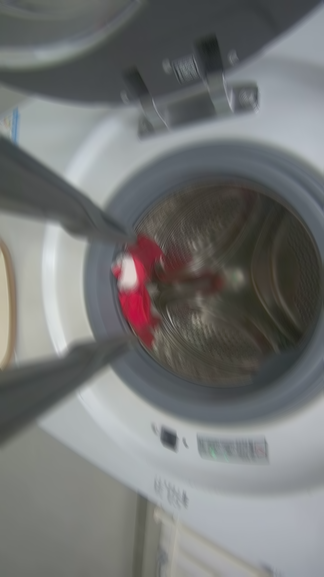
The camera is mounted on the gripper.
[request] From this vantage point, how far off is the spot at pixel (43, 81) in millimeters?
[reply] 216
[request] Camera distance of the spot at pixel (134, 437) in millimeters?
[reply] 322
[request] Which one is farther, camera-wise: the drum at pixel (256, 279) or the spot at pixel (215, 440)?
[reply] drum at pixel (256, 279)
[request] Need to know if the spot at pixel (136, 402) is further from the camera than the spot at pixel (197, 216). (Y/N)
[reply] N
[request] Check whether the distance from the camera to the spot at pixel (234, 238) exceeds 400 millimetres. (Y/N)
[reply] Y
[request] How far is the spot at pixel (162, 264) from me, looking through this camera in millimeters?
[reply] 692
